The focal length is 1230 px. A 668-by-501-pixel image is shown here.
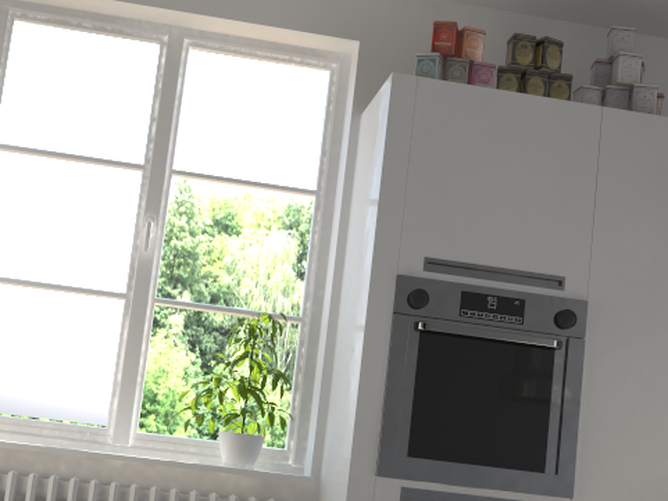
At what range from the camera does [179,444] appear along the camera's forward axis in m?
4.21

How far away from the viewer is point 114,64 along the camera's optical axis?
14.5 feet

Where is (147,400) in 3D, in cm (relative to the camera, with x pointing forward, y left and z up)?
(1267, 193, -155)

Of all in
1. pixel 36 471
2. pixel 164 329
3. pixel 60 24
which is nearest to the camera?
pixel 36 471

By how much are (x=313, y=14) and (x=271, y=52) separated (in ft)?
0.74

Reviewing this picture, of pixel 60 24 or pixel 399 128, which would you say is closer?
pixel 399 128

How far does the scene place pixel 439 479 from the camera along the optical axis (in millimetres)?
3649

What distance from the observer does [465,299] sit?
3.75m

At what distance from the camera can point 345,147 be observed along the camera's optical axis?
437cm

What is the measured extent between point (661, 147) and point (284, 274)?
9.64 metres

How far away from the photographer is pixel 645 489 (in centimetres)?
377

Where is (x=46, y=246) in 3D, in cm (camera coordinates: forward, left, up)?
(426, 100, 1)

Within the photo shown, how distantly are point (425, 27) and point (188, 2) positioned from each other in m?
0.85

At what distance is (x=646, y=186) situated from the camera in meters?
3.93

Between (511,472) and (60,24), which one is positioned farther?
(60,24)

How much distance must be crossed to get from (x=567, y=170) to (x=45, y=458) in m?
1.91

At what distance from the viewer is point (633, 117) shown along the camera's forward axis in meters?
3.96

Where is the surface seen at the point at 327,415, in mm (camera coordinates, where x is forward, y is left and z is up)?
(4143, 24, -558)

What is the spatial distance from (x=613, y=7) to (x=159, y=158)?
169 cm

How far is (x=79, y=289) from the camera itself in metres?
4.24

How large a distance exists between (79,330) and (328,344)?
2.83 feet

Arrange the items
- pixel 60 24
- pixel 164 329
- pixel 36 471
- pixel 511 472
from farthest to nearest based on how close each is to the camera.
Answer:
pixel 164 329, pixel 60 24, pixel 36 471, pixel 511 472

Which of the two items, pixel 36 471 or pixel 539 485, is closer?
pixel 539 485
